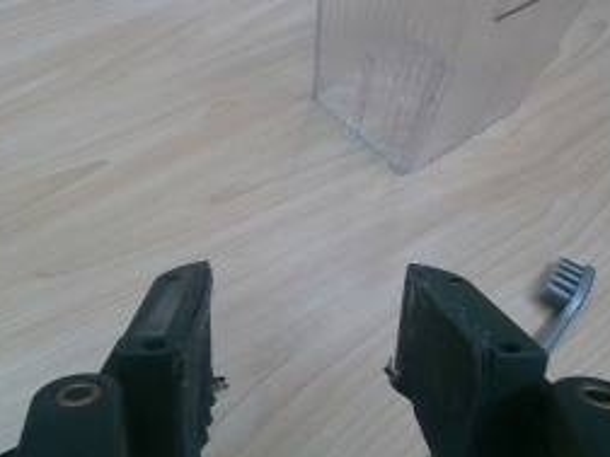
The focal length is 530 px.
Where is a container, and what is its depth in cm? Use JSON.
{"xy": [424, 73], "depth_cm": 22.7}
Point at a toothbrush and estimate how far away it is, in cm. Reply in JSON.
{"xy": [572, 284], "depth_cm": 23.8}
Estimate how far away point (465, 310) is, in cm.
8.7
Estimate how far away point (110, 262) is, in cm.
24.9
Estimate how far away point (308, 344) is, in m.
0.229
